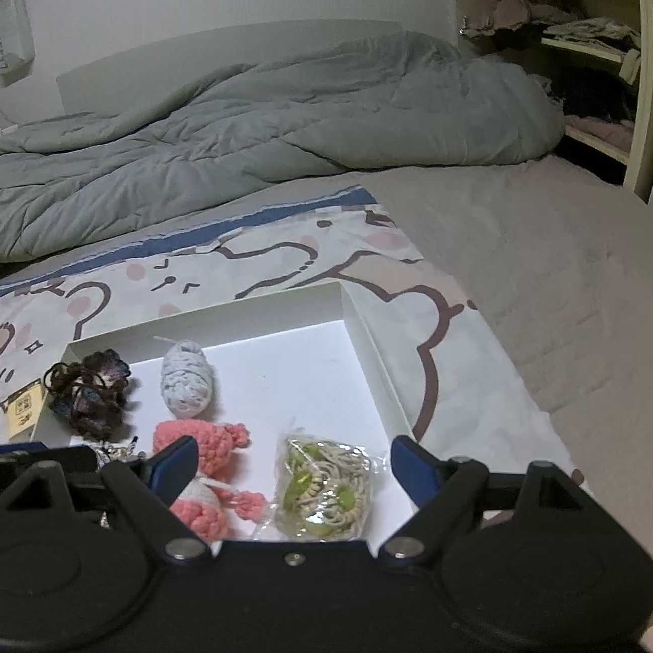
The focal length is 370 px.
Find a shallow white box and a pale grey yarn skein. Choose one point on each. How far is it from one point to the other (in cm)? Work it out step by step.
Shallow white box: at (365, 339), depth ≈ 32.3 cm
Pale grey yarn skein: at (187, 379), depth ≈ 31.1 cm
Gap in the image plane ≈ 15.8 cm
Depth gap = 32.3 - 31.1 = 1.2 cm
Total distance = sqrt(gap in the image plane^2 + depth gap^2) = sqrt(15.8^2 + 1.2^2) = 15.8 cm
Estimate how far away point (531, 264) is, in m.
0.454
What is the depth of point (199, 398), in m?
0.308
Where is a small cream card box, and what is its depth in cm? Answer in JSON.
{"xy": [24, 412], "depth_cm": 32.4}
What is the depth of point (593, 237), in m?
0.484
